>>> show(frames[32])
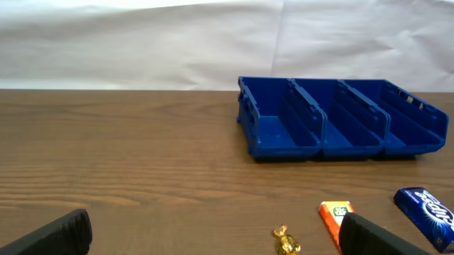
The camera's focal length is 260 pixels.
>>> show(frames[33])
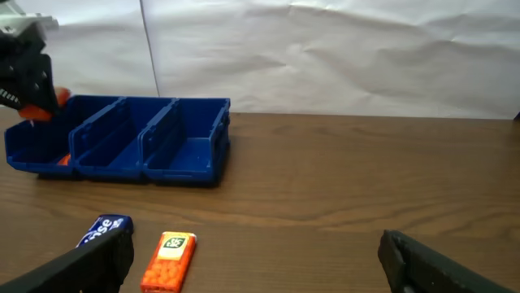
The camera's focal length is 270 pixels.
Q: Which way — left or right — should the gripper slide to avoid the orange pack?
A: Right
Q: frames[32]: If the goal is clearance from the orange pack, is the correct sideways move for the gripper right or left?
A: Left
